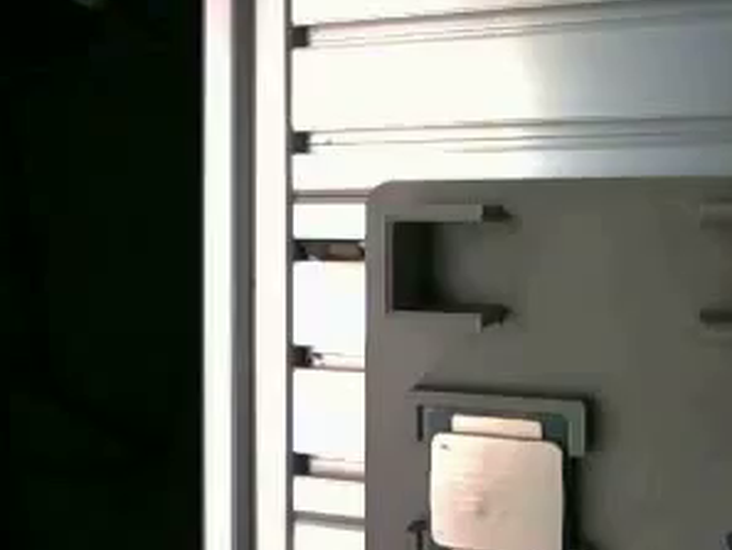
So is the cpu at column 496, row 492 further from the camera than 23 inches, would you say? no
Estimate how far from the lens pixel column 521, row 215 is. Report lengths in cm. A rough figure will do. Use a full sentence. Pixel column 521, row 215 has a depth from the camera of 34 centimeters.
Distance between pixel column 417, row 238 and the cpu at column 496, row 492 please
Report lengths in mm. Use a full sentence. The real-world distance between pixel column 417, row 238 and the cpu at column 496, row 492 is approximately 88 millimeters.
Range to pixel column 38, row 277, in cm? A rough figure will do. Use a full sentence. The camera is separated from pixel column 38, row 277 by 146 centimeters.
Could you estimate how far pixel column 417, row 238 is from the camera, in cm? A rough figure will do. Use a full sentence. The distance between the lens and pixel column 417, row 238 is 35 centimeters.
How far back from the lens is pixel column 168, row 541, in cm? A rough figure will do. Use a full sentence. From where the picture was taken, pixel column 168, row 541 is about 139 centimeters away.
